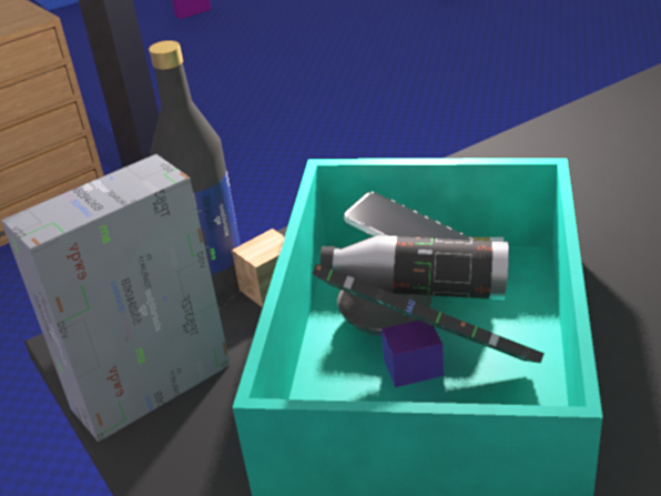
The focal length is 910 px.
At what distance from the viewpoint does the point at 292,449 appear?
78.3 centimetres

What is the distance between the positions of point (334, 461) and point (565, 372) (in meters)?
0.275

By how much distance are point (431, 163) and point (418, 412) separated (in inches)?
15.33

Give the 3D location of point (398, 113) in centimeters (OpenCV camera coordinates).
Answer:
(21.1, -41.6, 281.1)

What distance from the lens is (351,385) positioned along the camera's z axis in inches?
36.76

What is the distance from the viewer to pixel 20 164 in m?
2.345

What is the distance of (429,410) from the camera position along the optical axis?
2.417 ft

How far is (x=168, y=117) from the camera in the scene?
0.955m

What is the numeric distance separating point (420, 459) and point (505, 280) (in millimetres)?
216

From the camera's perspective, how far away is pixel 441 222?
1.092 metres

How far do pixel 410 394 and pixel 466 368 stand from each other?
0.067 metres

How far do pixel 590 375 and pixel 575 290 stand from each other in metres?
0.113

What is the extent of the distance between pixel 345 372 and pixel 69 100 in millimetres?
1654

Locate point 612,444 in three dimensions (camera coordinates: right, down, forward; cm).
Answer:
(26.4, 18.4, 84.0)

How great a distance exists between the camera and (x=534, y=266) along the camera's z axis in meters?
1.062

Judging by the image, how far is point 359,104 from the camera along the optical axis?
2.882 metres

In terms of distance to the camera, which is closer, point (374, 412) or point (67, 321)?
point (374, 412)

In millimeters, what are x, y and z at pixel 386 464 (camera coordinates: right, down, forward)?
(48, 185, 778)

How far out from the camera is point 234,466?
0.867 m
